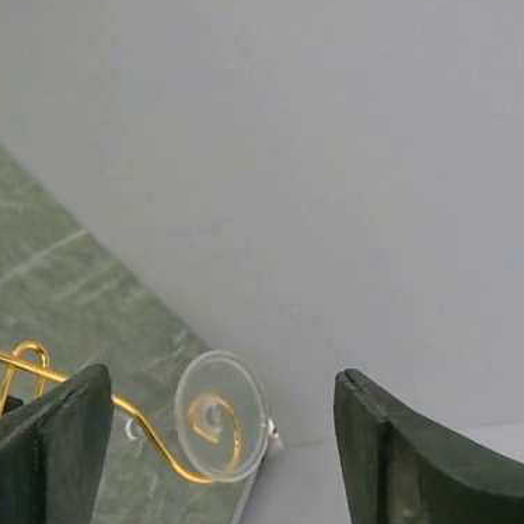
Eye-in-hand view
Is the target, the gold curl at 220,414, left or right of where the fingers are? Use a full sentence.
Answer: With respect to the fingers, the gold curl at 220,414 is located on the left.
